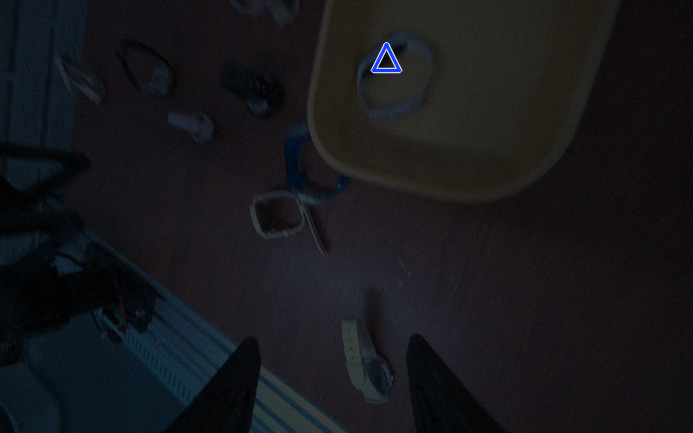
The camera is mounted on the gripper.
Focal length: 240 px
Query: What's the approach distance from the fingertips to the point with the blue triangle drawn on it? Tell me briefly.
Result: 188 mm along the approach axis.
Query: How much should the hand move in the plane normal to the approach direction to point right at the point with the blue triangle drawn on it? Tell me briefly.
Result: Go 42 mm to the right and 107 mm up.
